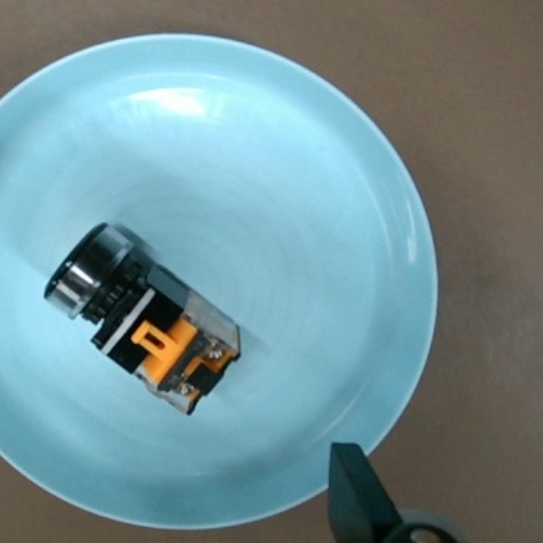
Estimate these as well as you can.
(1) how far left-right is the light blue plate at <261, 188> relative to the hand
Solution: Right by 34 millimetres
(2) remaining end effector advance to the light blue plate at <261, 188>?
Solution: 53 millimetres
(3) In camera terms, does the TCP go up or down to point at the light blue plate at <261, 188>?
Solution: Up
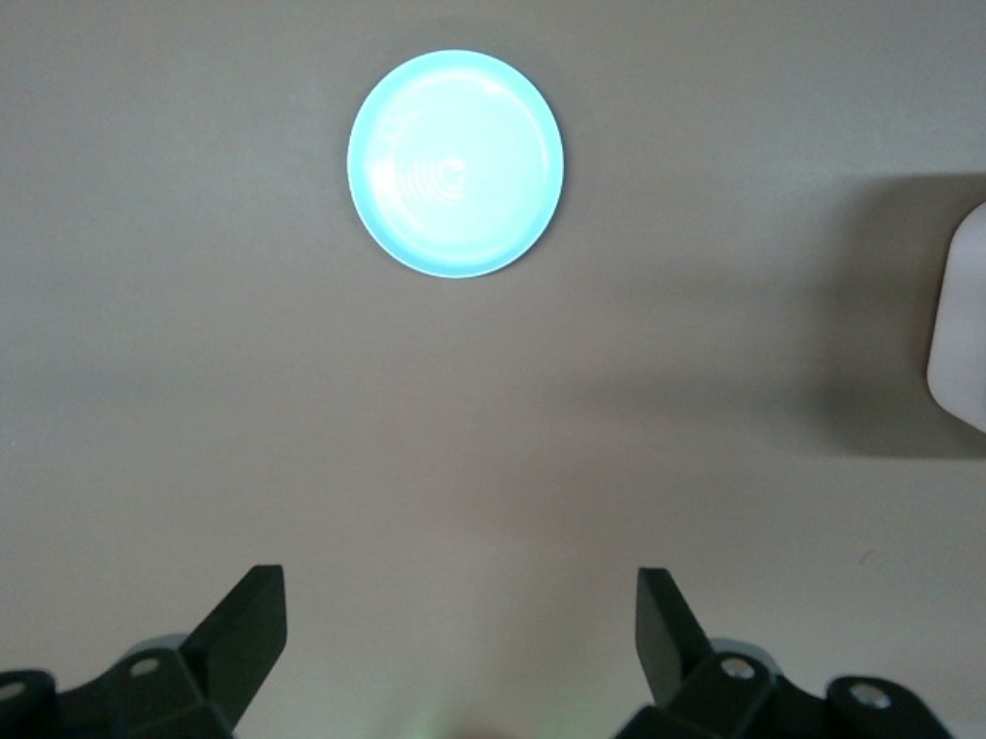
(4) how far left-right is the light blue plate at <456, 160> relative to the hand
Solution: Left by 26 millimetres
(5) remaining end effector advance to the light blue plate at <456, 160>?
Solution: 377 millimetres
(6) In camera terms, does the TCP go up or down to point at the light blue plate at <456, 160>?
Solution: Up
